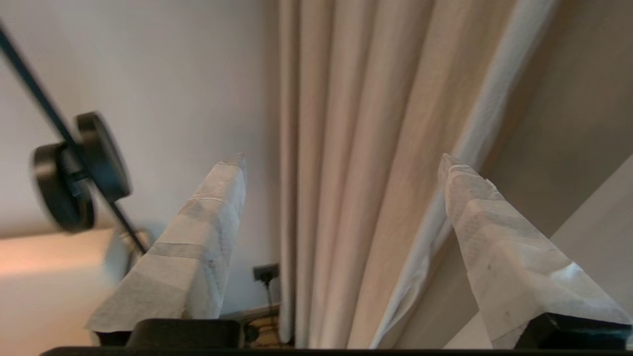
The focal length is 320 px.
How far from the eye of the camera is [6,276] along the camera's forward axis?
25.42 inches

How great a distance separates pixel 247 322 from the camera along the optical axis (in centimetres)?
128.8

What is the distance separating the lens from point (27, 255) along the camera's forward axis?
0.670 meters

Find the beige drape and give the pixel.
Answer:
[356, 149]

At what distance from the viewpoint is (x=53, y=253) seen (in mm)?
678

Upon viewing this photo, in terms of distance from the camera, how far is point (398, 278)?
1.198 ft

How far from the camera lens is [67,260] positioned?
26.39 inches

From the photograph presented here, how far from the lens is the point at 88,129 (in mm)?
402
